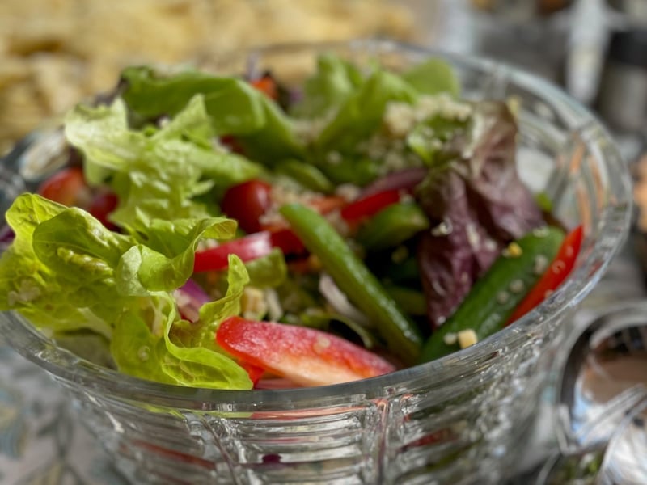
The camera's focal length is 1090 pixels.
(1) Whats the length of the tomato wedge near (298, 352)
Give it in centimeters. Format: JSON
Solution: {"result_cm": 5.7}
(2) Measured side to side, is the dark purple lettuce leaf near (471, 208) larger than 9.7cm? Format: JSON
Solution: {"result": false}
(3) How much is the width of the snap pea pod near (355, 280)? Give it in centimeters. Format: JSON
Solution: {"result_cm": 1.1}
